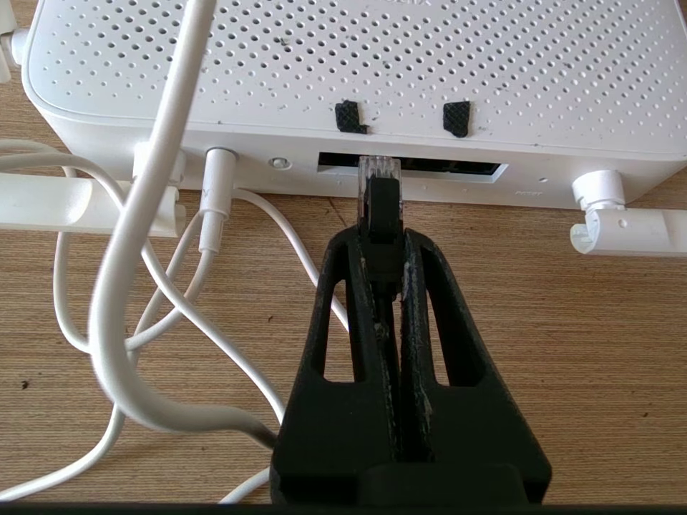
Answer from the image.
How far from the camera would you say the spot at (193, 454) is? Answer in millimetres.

126 millimetres

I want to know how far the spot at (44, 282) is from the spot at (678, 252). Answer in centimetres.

19.3 centimetres

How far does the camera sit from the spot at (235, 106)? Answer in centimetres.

13.1 centimetres

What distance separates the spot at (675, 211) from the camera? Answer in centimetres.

14.3 centimetres

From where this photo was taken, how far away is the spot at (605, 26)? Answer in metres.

0.153 metres

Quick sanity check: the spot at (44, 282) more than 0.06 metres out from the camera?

yes

